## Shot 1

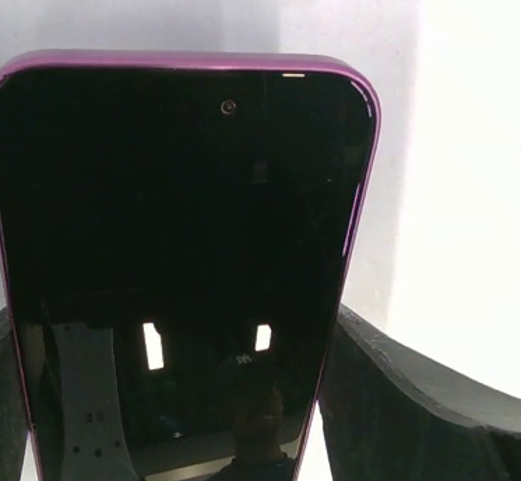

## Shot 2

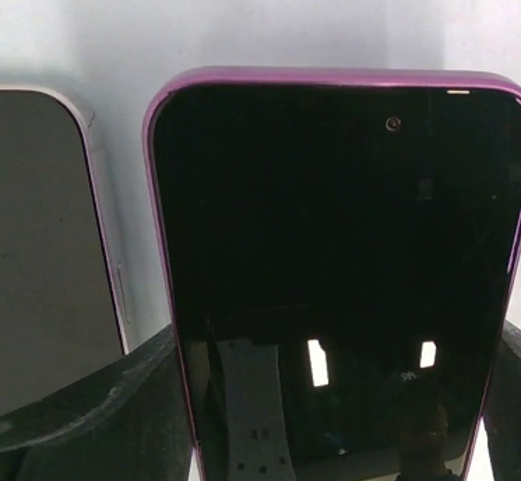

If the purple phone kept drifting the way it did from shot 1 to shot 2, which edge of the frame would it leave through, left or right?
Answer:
Right.
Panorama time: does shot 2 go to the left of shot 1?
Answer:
Yes.
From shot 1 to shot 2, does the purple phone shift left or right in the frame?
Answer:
Right.
